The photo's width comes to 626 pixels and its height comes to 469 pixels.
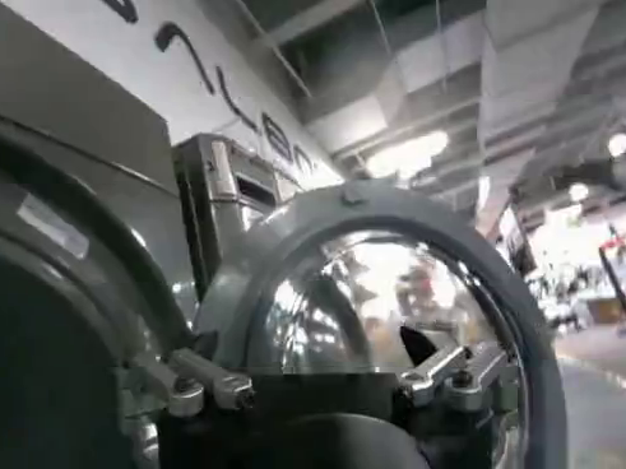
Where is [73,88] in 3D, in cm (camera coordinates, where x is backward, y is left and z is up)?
(-46.1, 27.3, 16.6)

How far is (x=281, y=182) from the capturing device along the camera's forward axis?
3.008 feet

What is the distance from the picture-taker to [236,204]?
28.01 inches

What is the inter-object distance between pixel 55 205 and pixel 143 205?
0.13 m

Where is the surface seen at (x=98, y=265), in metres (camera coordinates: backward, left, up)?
(-0.413, 0.217, -0.032)

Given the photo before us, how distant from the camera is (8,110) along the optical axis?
366mm

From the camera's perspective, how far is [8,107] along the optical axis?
0.37 meters

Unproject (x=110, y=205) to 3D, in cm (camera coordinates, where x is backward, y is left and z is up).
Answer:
(-44.9, 22.3, 3.1)

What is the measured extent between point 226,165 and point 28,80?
0.36m

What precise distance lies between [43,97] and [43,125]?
3.7 centimetres

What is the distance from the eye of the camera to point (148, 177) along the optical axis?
542 mm

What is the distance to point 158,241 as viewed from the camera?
1.692ft

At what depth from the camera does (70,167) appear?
1.357 feet

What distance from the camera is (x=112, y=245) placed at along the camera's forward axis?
0.43m

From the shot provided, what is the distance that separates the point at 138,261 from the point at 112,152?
0.14 m

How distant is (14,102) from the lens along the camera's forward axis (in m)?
0.38
